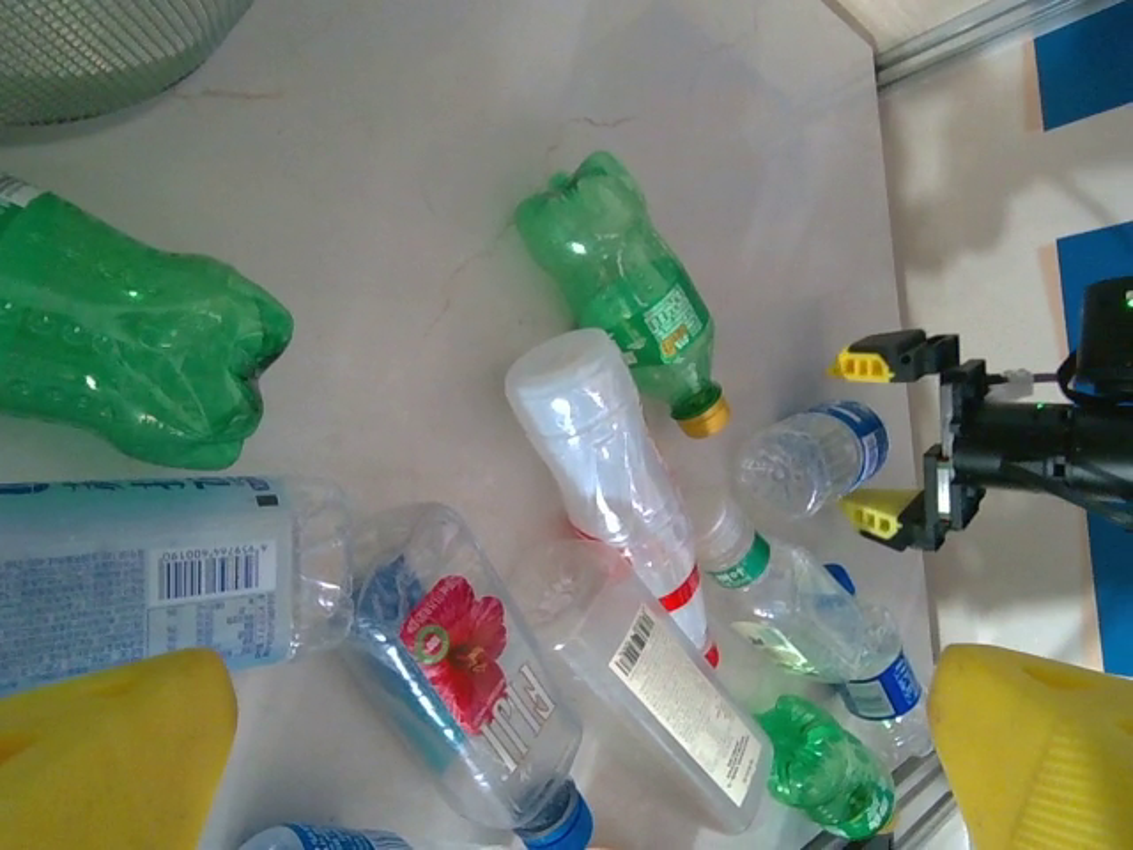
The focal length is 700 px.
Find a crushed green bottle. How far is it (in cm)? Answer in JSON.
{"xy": [124, 355], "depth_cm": 17.5}
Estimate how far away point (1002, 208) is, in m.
0.713
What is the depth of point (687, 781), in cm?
32.7
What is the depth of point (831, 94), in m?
0.644
